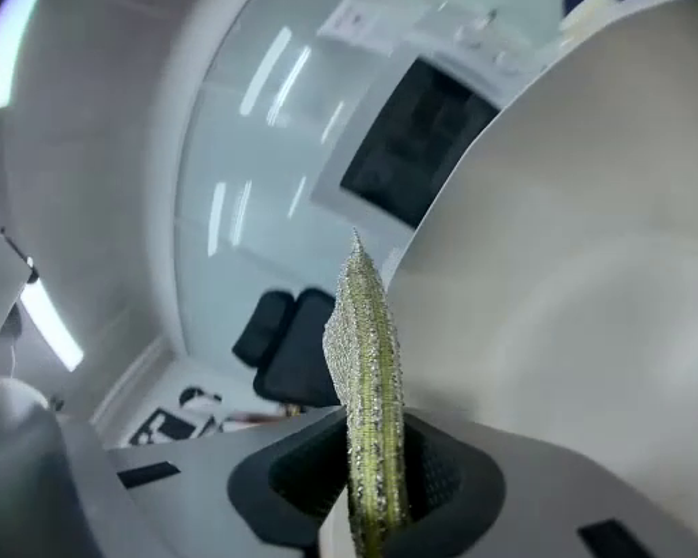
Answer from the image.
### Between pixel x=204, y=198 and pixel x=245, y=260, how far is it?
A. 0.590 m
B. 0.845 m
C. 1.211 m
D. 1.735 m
A. 0.590 m

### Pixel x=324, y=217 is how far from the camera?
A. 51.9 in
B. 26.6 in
A. 51.9 in

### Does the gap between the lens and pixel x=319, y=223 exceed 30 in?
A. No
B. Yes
B. Yes

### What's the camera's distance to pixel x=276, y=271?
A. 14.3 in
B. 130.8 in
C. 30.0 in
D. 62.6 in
D. 62.6 in

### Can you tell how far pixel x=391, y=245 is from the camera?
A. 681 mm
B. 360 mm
B. 360 mm

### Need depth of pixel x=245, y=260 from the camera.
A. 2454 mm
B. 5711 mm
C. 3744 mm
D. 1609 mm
D. 1609 mm

